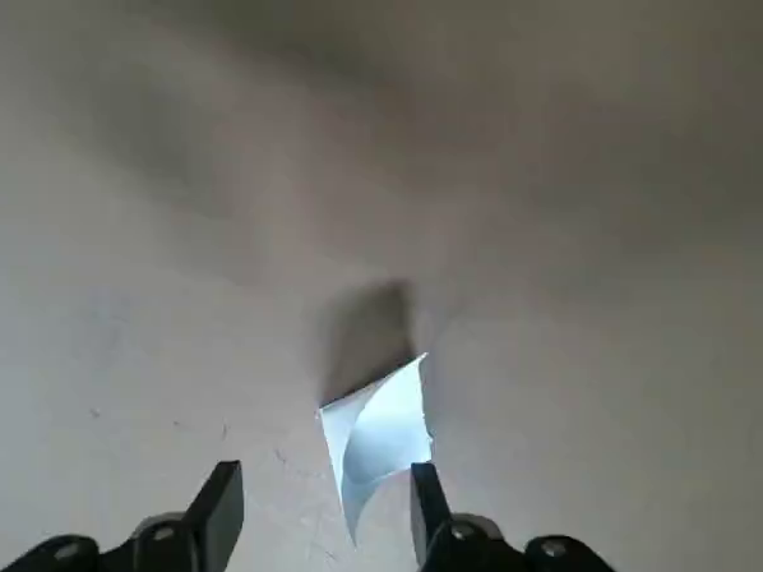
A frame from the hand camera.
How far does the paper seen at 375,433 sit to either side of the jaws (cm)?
To line the gripper up with the paper seen at 375,433, it needs to move 1.7 centimeters right.
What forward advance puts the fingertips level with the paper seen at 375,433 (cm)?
Ignoring sideways offset, the paper seen at 375,433 is ahead of the fingertips along the gripper's axis by 6.0 centimeters.
